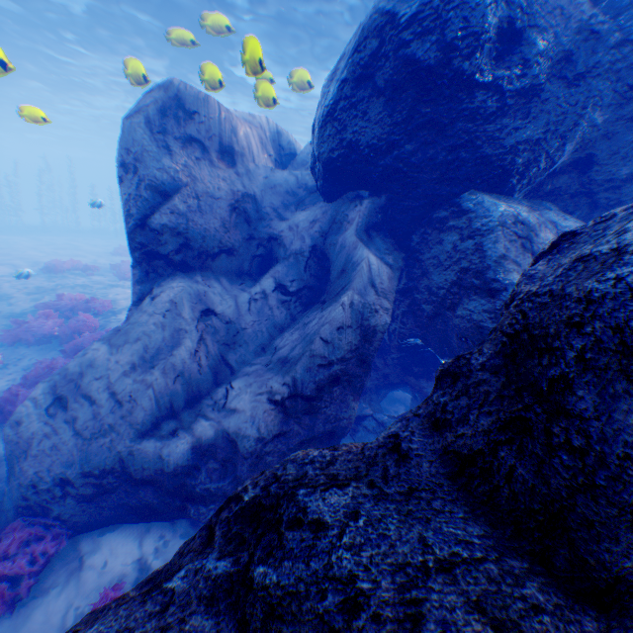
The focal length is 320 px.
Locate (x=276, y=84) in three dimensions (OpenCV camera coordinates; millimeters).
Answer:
(-2695, -15607, 21297)

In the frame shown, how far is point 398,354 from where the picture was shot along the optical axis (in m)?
7.32

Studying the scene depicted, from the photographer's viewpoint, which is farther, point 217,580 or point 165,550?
point 165,550

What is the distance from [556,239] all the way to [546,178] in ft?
13.2

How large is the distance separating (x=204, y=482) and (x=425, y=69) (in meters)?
6.99

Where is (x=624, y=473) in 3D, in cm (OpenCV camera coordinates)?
(105, 54, 108)

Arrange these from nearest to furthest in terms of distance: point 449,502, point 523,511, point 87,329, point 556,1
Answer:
point 523,511 → point 449,502 → point 556,1 → point 87,329

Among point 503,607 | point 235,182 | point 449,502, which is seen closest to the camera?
point 503,607

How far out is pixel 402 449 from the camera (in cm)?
169

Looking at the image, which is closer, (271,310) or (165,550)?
(165,550)

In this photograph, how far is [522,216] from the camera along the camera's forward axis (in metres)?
4.69

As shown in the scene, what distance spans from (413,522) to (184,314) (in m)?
5.34

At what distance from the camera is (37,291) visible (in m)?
14.1

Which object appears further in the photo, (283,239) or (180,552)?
(283,239)

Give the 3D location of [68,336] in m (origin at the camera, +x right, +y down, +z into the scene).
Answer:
(-8.38, 0.69, 10.71)

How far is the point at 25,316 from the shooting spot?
39.7 ft

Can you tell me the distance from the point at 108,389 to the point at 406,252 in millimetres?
6066

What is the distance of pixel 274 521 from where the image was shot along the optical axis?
5.45ft

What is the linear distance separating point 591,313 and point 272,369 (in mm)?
4533

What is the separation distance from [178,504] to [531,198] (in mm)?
7811

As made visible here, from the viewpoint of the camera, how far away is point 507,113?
4.70 metres

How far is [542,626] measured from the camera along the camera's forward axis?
107 centimetres

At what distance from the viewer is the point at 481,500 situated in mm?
1424
